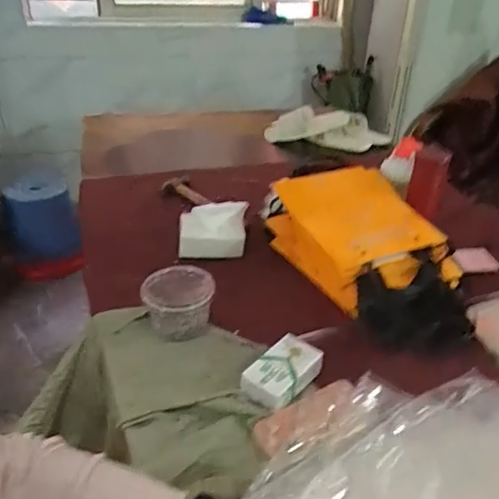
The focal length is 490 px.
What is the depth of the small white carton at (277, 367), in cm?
70.4
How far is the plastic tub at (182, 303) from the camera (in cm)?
80.3
